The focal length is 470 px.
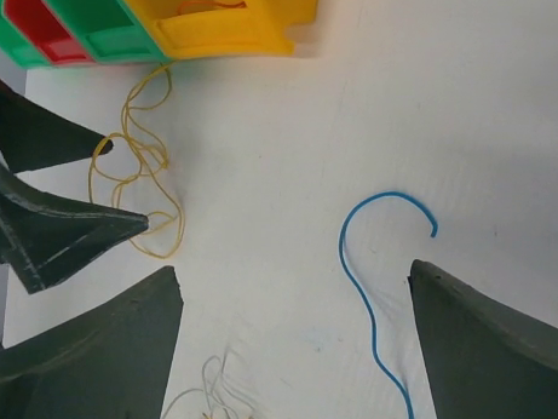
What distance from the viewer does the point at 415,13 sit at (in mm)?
232

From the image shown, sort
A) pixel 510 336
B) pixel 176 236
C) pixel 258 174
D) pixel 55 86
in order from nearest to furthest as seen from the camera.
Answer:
pixel 510 336, pixel 258 174, pixel 176 236, pixel 55 86

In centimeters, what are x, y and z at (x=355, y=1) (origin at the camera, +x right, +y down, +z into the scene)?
(4.2, -11.4, 25.9)

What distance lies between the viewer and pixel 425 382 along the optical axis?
0.22 m

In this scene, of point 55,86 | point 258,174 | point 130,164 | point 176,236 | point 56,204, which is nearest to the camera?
point 56,204

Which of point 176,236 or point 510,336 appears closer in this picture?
point 510,336

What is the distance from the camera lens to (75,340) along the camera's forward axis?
9.0 cm

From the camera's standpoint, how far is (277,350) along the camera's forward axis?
29.7 cm

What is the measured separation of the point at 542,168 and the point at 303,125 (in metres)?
0.14

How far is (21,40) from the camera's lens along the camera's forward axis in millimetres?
582

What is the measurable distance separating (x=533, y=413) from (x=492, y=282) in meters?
0.14

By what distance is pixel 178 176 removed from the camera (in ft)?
1.27

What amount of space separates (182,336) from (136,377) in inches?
10.99

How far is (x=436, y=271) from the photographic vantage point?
13.3cm

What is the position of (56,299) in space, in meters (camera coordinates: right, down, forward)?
(-0.272, 0.111, 0.585)

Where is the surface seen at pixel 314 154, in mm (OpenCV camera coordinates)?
(21, -32, 279)

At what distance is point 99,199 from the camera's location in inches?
19.55

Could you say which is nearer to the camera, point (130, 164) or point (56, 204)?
point (56, 204)

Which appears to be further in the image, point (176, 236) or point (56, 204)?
point (176, 236)

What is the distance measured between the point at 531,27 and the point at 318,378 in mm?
208

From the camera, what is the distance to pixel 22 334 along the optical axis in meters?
0.69

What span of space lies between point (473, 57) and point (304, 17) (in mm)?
101
